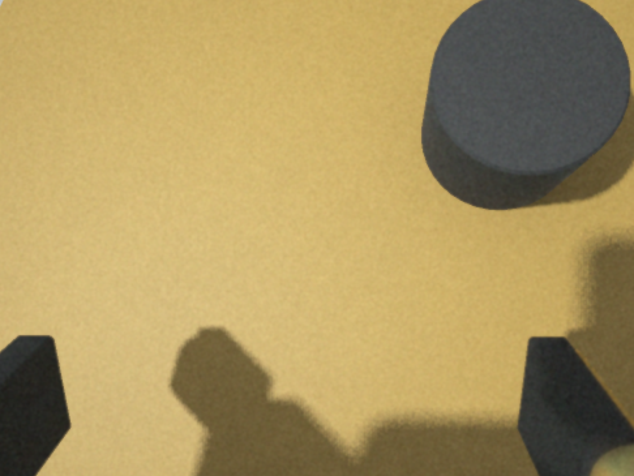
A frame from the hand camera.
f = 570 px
Determine whether the spot at pixel [270, 99] or the spot at pixel [466, 468] is closer to the camera. the spot at pixel [466, 468]
Pick the farther one: the cylinder located at [522, 97] or the spot at pixel [234, 54]. the spot at pixel [234, 54]
Q: distance between the spot at pixel [95, 304] and the cylinder located at [522, 97] (metres)? around 0.113 m
I want to know how far the spot at pixel [95, 304] is from the camera. (Unit: metres) around 0.150 m
Depth to the spot at pixel [281, 114], please. (Unit: metres) around 0.152 m
The spot at pixel [560, 35] vs the spot at pixel [213, 356]: is the first one farther from the camera? no
Let me check the distance from the spot at pixel [234, 54] to the spot at pixel [270, 99]. (Unit: metres) around 0.017 m
